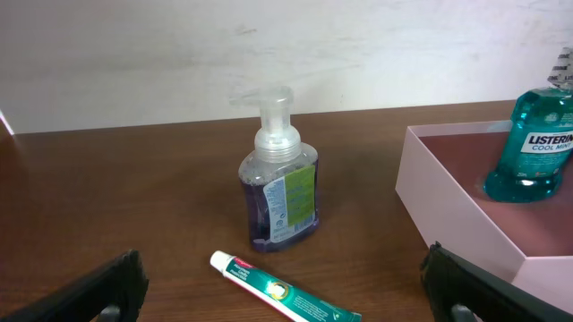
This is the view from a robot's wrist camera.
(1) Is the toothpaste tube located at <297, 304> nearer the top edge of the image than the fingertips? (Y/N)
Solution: N.
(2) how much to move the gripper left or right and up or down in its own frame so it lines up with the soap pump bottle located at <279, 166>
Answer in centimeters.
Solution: Left 0.6 centimeters, down 4.4 centimeters.
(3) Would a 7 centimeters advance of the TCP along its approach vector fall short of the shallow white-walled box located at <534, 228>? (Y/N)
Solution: Y.
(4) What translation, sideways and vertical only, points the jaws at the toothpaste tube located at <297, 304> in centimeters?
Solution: Right 0.9 centimeters, down 14.0 centimeters.
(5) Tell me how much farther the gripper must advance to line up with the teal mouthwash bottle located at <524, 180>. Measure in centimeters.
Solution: Approx. 21.5 centimeters.
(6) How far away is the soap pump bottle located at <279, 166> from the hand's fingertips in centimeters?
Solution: Approx. 16.3 centimeters.
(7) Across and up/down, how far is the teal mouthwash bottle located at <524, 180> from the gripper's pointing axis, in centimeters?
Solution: Right 27.1 centimeters, down 9.2 centimeters.
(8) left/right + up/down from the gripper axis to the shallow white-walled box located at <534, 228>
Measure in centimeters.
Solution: Right 27.0 centimeters, down 13.2 centimeters.
